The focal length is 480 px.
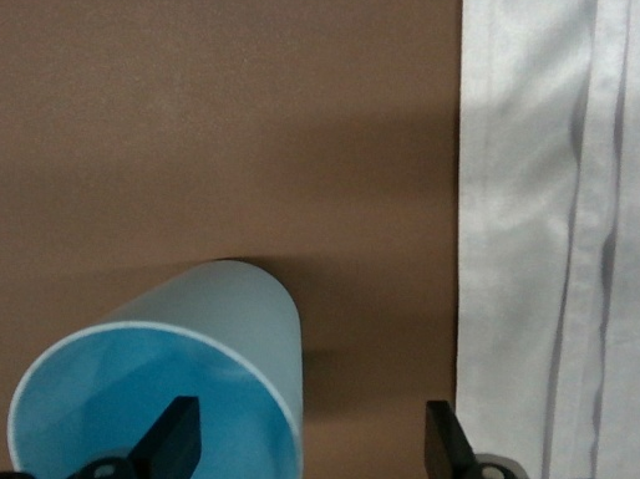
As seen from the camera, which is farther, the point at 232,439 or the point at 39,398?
the point at 232,439

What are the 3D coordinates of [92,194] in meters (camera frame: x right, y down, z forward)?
(-0.089, -0.018, 0.193)

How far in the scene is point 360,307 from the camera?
19.8 cm

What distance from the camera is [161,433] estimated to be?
0.131 m

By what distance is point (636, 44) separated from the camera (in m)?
0.162

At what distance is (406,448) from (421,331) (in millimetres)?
58

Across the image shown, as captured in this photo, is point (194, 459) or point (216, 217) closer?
point (194, 459)

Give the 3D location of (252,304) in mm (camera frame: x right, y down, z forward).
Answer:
(-21, 21, 154)

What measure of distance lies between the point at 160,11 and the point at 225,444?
0.157 m

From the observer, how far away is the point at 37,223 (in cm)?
19.8

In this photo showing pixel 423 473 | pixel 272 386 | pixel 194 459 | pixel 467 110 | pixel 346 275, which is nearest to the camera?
pixel 272 386

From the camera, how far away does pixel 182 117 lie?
0.183 meters

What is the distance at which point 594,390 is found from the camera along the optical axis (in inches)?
7.78

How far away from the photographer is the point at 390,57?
6.79 inches

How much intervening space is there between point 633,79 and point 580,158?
0.032 metres

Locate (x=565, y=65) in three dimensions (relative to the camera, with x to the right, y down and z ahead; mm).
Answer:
(87, -62, 167)

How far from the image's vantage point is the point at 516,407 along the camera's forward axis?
0.662ft

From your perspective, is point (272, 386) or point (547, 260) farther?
point (547, 260)

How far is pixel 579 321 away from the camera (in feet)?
0.623

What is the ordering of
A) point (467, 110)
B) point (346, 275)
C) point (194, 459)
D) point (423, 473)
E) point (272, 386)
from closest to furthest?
point (272, 386)
point (194, 459)
point (467, 110)
point (346, 275)
point (423, 473)

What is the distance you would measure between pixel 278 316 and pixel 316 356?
5.0 centimetres

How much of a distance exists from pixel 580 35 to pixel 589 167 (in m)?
0.046

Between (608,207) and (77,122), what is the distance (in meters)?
0.203
